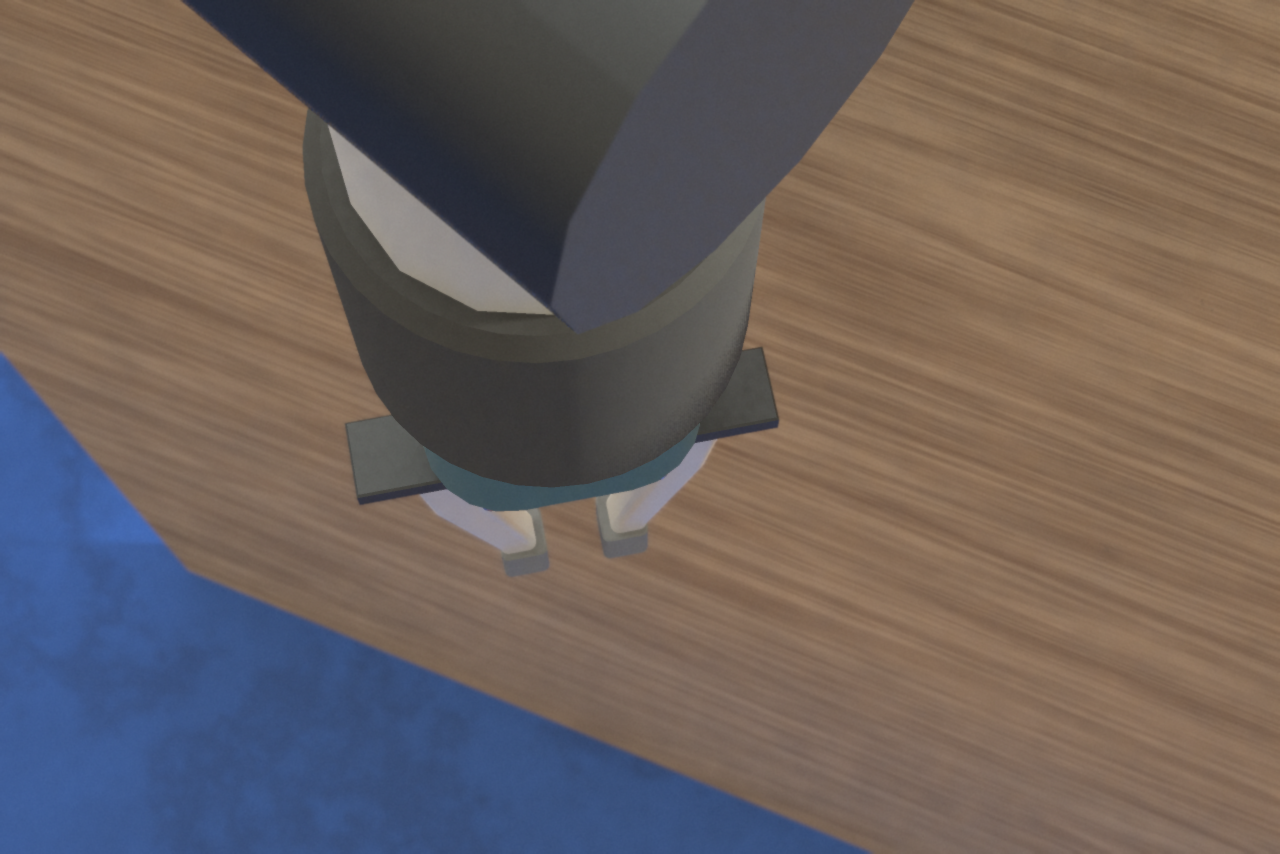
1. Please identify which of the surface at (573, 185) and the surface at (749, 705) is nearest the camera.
The surface at (573, 185)
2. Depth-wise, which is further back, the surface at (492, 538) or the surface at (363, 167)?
The surface at (492, 538)
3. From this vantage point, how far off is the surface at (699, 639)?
1053 millimeters
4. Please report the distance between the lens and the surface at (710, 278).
315 millimeters
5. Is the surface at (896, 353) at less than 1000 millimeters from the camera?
Yes
